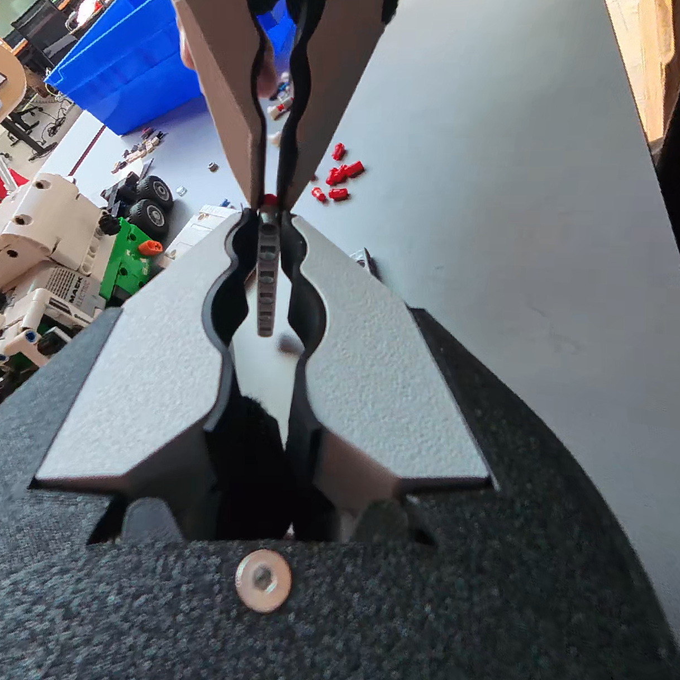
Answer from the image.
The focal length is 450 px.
Measured from the camera, pixel (524, 554) is 6.5 centimetres away.
The depth gap between pixel (409, 315) and the farther red pin seen at (269, 198) is 4.2 centimetres.
In this image, the depth of pixel (65, 257) is roughly 22.2 centimetres.
Seen from the camera, the blue bin seen at (131, 69) lies at a depth of 41.5 centimetres.
The grey table seen at (490, 196) lies at roughly 19.8 centimetres from the camera.
Measured point to point, the red pin seen at (269, 198) and the grey table seen at (490, 196) are 10.6 centimetres apart.
Going straight from the grey holed beam seen at (266, 277) to pixel (409, 315) covers 5.9 centimetres.
The grey holed beam seen at (266, 277) appears at a camera distance of 14.1 centimetres.
